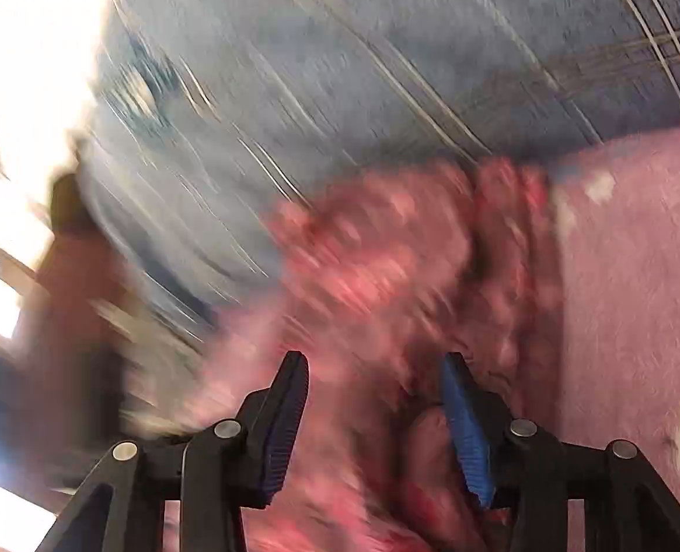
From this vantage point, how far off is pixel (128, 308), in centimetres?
77.3 cm
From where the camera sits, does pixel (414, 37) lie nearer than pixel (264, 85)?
yes
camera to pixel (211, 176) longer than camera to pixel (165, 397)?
no
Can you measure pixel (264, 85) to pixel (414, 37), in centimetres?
13.4 cm
